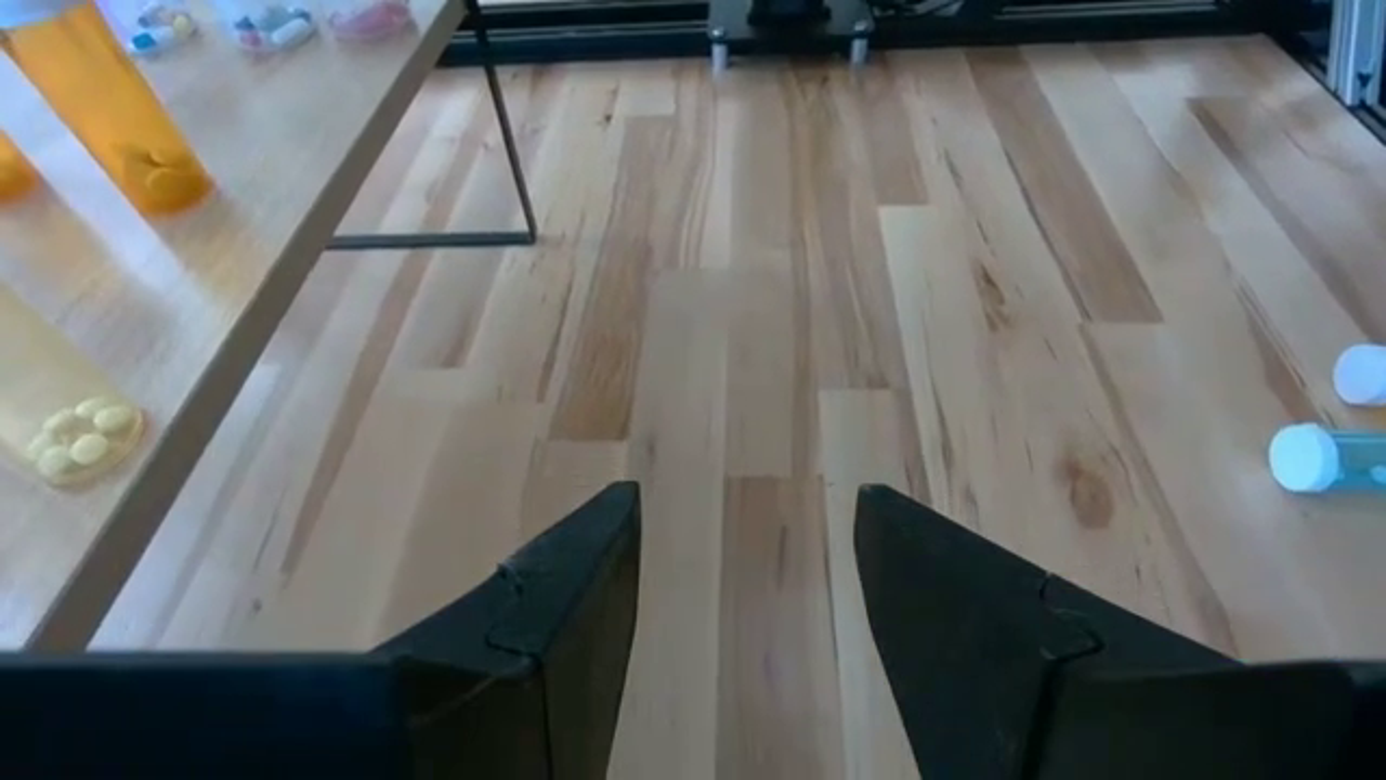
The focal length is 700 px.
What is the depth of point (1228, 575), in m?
0.264
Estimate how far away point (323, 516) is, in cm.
30.5
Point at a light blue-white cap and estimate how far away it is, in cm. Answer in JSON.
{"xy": [1306, 466], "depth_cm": 27.5}
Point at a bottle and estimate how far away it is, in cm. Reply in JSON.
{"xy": [59, 44], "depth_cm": 17.1}
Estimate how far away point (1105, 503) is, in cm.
28.6
